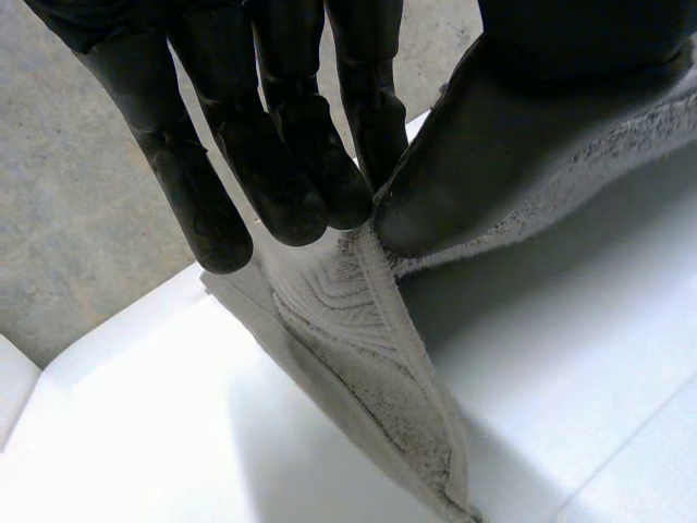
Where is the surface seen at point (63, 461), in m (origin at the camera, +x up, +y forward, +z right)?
(-0.144, 0.309, -0.209)

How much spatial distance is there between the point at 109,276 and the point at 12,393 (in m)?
0.167

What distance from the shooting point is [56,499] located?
27.4 centimetres

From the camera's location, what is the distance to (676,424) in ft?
0.451

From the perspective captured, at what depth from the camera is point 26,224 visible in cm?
50.6

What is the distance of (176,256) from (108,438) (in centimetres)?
32.0

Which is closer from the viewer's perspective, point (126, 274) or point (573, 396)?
point (573, 396)

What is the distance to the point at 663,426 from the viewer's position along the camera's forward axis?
0.139 m

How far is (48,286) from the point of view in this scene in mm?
530

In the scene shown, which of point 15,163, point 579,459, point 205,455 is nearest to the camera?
point 579,459

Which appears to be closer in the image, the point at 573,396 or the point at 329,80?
the point at 573,396

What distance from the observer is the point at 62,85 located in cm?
49.0

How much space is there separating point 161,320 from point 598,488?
0.444 meters

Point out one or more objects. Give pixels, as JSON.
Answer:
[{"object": "cloth", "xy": [370, 326]}]

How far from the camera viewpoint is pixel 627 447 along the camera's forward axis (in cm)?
13.9

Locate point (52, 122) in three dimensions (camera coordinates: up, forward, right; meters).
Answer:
(0.166, 0.494, -0.346)

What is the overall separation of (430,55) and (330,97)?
7.34 inches

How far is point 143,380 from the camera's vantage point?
1.149 ft
